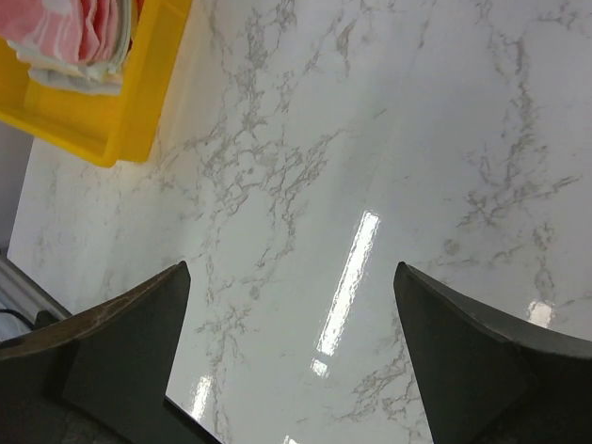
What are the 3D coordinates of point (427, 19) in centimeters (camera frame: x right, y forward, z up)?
(11.1, 30.7, 17.1)

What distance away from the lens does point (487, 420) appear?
7.9 cm

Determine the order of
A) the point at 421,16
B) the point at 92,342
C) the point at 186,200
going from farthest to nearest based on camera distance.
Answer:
the point at 186,200, the point at 421,16, the point at 92,342

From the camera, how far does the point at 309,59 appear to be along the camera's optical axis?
1.183 ft

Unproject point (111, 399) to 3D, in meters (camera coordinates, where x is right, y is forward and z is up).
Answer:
(-0.044, 0.087, -0.043)

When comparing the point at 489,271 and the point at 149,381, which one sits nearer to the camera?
the point at 149,381

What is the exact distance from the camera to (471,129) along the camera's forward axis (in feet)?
0.94

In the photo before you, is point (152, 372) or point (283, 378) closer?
point (152, 372)

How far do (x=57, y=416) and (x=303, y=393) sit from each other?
0.31 m

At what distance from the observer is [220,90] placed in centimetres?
41.4

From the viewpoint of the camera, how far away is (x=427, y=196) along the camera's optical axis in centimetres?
30.0

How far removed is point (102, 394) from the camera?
0.08 metres

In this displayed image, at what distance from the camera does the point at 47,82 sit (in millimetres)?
544

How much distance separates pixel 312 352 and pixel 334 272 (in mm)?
79

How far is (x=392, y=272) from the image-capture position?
12.25 inches

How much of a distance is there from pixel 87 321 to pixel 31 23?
22.30 inches

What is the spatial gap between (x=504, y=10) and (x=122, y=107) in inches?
14.70

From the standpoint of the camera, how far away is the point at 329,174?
344mm

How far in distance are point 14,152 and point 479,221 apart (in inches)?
29.19

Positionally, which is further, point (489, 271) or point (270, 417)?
point (270, 417)

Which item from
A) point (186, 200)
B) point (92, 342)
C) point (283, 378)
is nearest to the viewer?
point (92, 342)

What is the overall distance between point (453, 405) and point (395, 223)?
8.86 inches

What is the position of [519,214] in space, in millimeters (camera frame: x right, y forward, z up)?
(164, 268, 6)
